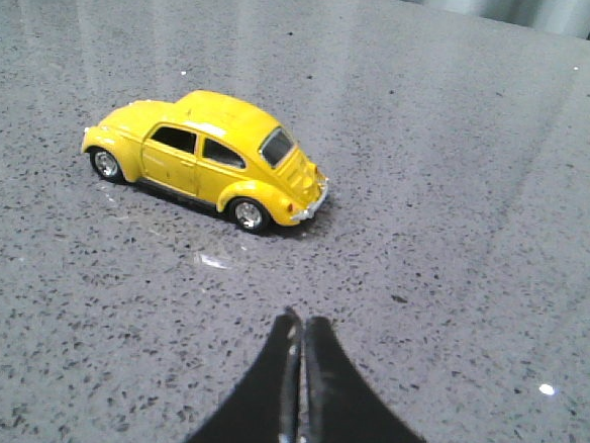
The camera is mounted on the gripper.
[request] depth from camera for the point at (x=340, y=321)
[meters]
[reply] About 0.179 m from the camera.
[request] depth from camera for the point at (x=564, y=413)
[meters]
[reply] About 0.161 m from the camera.
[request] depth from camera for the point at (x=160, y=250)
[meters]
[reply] About 0.194 m from the camera.
